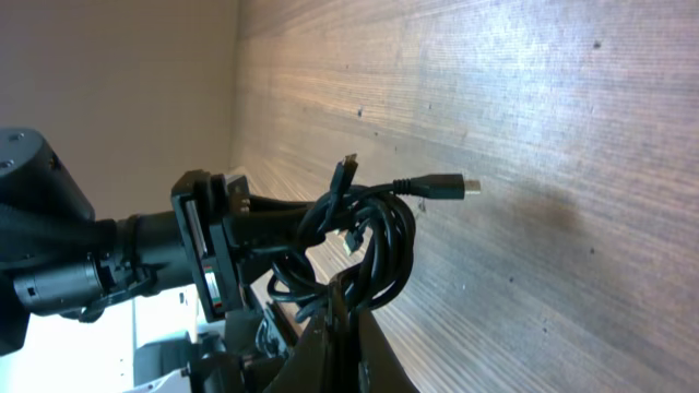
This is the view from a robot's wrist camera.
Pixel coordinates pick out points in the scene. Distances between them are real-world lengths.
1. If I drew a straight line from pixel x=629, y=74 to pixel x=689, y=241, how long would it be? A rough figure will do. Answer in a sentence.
The vector from pixel x=629, y=74 to pixel x=689, y=241 has a length of 9cm.
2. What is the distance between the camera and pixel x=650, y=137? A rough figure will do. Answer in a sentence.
Measured from the camera, pixel x=650, y=137 is 18cm away.
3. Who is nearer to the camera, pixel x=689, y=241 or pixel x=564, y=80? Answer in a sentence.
Measured from the camera, the closer of pixel x=689, y=241 and pixel x=564, y=80 is pixel x=689, y=241.
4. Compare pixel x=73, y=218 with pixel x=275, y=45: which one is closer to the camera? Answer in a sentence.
Comparing how far pixel x=73, y=218 and pixel x=275, y=45 are from the camera, the nearer is pixel x=73, y=218.
